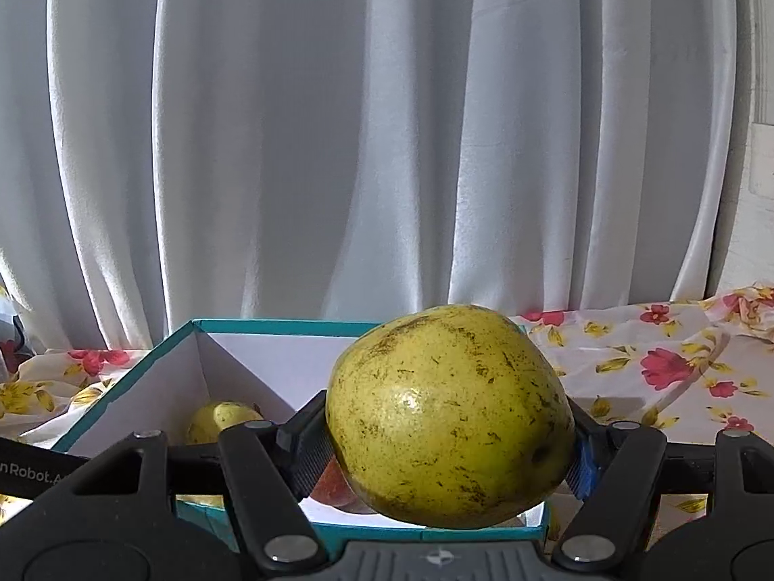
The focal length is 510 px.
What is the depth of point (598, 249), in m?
0.607
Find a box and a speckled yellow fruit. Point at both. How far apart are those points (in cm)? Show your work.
Box: pixel (273, 366), depth ≈ 41.2 cm
Speckled yellow fruit: pixel (450, 418), depth ≈ 9.3 cm
Gap in the image plane ≈ 15.2 cm
Depth gap = 41.2 - 9.3 = 31.9 cm
Straight-line distance = √(gap in the image plane² + depth gap²) = √(15.2² + 31.9²) = 35.3 cm
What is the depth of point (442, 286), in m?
0.613
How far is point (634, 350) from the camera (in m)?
0.547
